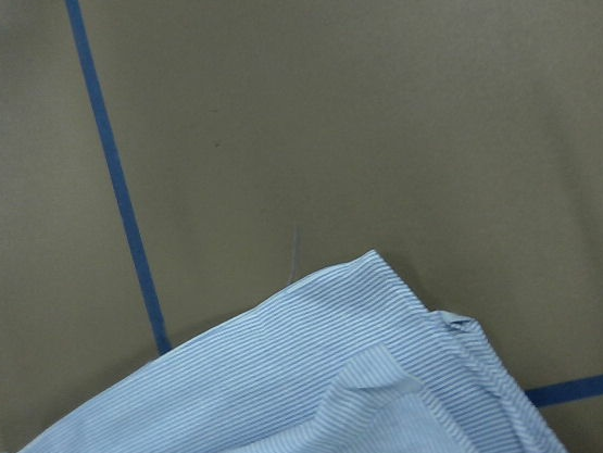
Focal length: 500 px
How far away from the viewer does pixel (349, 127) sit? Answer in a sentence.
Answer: From the viewpoint of this photo, pixel (349, 127) is 28.5 cm away.
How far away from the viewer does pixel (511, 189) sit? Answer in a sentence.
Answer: From the viewpoint of this photo, pixel (511, 189) is 25.6 cm away.
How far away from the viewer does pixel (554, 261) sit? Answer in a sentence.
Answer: From the viewpoint of this photo, pixel (554, 261) is 24.8 cm away.
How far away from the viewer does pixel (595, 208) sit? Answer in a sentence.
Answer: From the viewpoint of this photo, pixel (595, 208) is 24.4 cm away.
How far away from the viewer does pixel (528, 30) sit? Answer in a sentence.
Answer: From the viewpoint of this photo, pixel (528, 30) is 25.5 cm away.
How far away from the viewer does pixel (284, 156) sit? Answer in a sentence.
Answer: From the viewpoint of this photo, pixel (284, 156) is 29.6 cm away.
